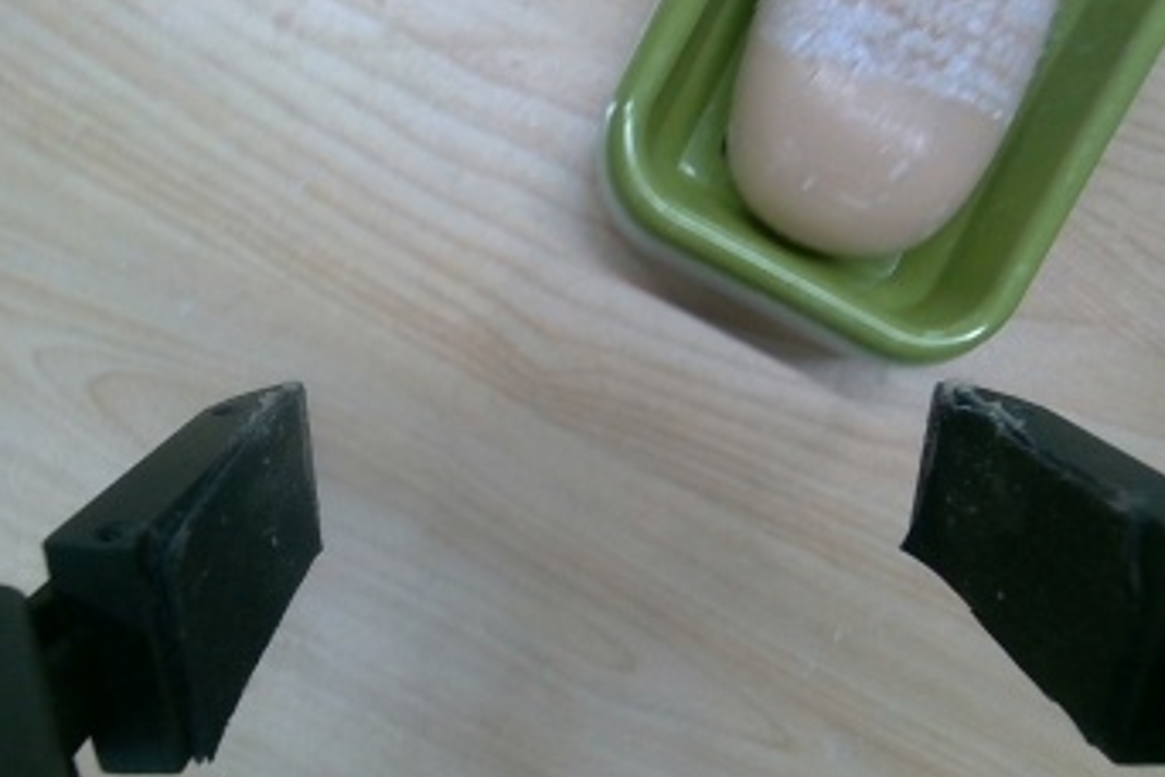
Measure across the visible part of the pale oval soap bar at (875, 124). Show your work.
True span: about 5.4 cm
Edges: (730, 124), (1010, 124)
Span in the image = 1010 - 730 = 280 px
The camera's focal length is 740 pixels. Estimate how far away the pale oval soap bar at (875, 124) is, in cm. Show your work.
Distance from the camera = focal length * true span / span in the image = 740 * 5.4 / 280 = 14.3 cm
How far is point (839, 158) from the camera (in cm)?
14.3
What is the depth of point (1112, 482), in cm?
7.0
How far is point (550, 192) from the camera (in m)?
0.18
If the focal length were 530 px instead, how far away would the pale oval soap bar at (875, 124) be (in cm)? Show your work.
Distance from the camera = focal length * true span / span in the image = 530 * 5.4 / 280 = 10.2 cm
